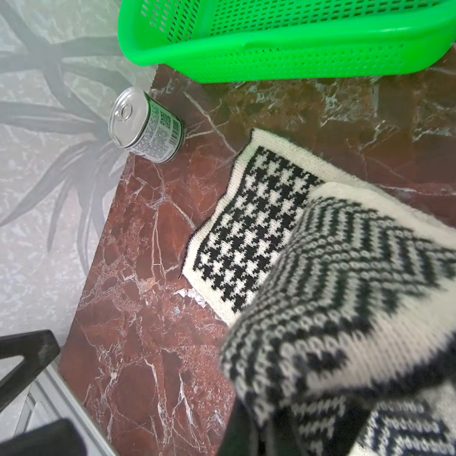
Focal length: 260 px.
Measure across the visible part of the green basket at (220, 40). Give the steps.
Physical size ≈ 33.1 cm
Edge pixels: (119, 41), (454, 41)
Apparent size = 454 − 119 = 335 px
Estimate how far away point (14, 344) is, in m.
0.135
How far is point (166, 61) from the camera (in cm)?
26.4
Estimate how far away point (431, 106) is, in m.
0.229
